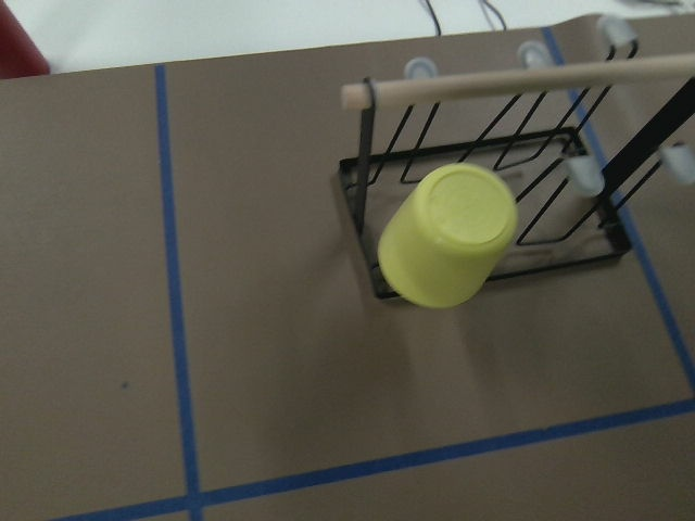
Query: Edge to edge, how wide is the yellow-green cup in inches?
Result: 2.5 inches
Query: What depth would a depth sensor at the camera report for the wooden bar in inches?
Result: 11.1 inches
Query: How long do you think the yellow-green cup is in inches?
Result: 3.8 inches
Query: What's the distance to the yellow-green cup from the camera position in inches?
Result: 10.6 inches
